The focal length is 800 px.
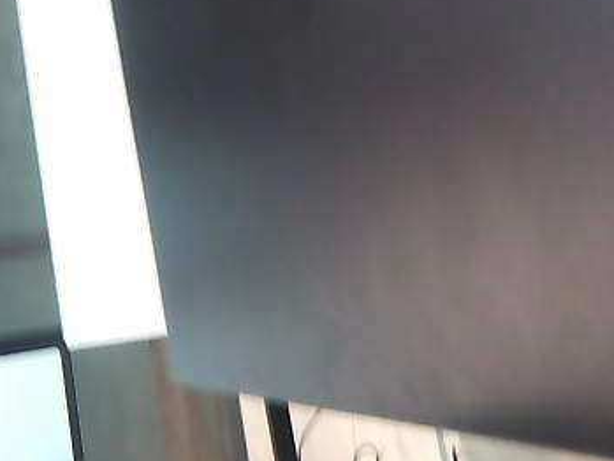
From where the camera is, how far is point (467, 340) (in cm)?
12.2

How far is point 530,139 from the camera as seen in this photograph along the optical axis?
0.104m

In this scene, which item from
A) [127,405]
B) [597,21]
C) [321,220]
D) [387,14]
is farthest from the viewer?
[127,405]

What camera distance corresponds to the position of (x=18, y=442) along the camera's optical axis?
1.269 m

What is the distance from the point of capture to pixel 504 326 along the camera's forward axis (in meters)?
0.113

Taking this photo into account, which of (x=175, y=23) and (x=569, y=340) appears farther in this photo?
(x=175, y=23)

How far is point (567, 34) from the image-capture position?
0.096 meters

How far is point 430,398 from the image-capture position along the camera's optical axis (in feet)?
0.436

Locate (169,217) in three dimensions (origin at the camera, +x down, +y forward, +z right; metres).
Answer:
(-0.004, 0.273, -0.045)

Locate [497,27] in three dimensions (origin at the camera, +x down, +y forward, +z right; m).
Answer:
(-0.028, 0.109, 0.026)

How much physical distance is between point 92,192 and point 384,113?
437 mm

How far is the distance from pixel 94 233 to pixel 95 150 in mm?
69

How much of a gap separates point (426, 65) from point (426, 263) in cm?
3.2

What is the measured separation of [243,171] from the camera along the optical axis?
0.209 meters

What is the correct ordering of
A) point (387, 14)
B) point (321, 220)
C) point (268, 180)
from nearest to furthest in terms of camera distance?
point (387, 14) < point (321, 220) < point (268, 180)

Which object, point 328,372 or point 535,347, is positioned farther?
point 328,372

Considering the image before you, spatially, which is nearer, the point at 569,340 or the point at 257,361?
the point at 569,340

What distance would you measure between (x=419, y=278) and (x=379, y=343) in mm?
20

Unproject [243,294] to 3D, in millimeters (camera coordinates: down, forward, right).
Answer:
(17, 215, -17)

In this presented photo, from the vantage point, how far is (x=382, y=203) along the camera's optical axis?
0.143 meters

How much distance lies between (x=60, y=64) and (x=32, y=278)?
7.194 ft

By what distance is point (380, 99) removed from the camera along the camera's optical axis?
14.0 cm

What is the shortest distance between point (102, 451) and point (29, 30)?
224.6cm
